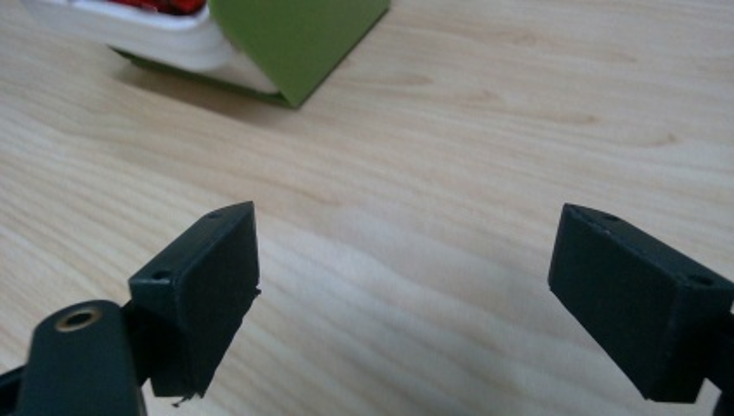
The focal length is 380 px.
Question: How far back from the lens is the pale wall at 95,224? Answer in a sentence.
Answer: I don't see any pale wall in this image.

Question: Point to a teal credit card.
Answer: I don't see a teal credit card.

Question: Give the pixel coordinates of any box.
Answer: 298,39

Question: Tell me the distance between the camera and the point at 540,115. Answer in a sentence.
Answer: The point at 540,115 sits about 18.4 cm away.

